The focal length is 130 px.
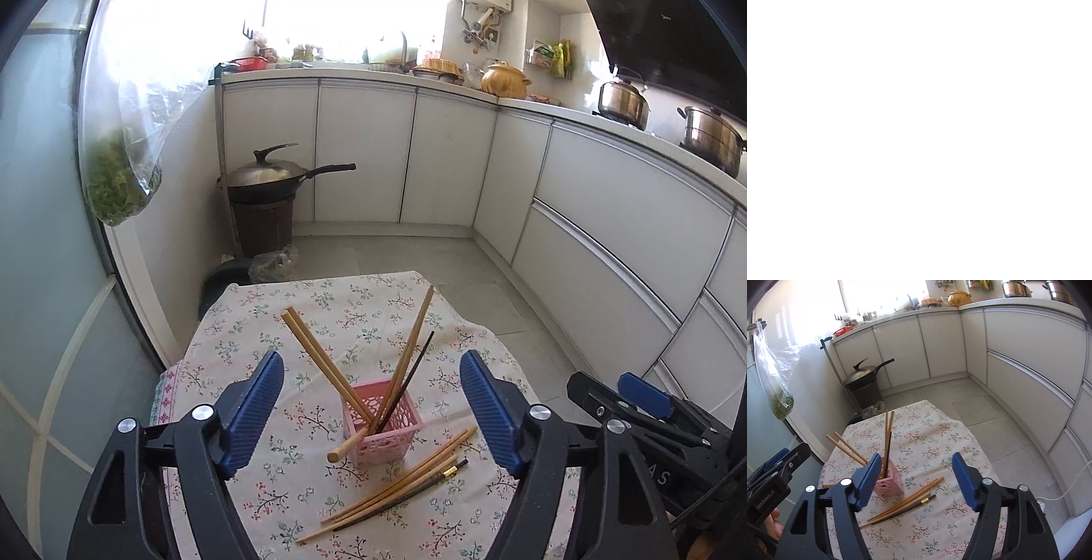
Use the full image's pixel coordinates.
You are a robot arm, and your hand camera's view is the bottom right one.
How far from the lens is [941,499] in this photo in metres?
0.303

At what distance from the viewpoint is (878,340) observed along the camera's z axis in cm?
98.3

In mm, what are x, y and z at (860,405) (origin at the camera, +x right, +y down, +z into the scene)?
(-507, -157, 1111)

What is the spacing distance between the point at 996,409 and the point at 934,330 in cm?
86.3

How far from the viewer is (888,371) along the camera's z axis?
3.919 ft

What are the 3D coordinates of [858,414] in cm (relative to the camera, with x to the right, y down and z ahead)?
(-49.3, -6.9, 104.9)

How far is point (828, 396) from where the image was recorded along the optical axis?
2.652ft

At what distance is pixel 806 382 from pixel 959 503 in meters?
0.950

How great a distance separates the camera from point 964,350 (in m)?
1.124

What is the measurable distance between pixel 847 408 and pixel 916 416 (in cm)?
82.1

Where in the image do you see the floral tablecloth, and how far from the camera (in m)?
[932,435], 0.483 m

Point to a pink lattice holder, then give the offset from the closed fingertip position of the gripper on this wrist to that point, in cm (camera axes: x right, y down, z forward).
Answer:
(890,483), offset (-6.6, 11.2, 16.4)

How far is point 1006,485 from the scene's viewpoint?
481 millimetres

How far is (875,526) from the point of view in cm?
26.8

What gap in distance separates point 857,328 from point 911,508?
1.300 metres

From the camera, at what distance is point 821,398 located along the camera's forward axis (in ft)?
2.387

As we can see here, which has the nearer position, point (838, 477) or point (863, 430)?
point (838, 477)

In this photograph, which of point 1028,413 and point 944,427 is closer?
point 944,427

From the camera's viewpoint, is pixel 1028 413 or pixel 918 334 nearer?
pixel 1028 413
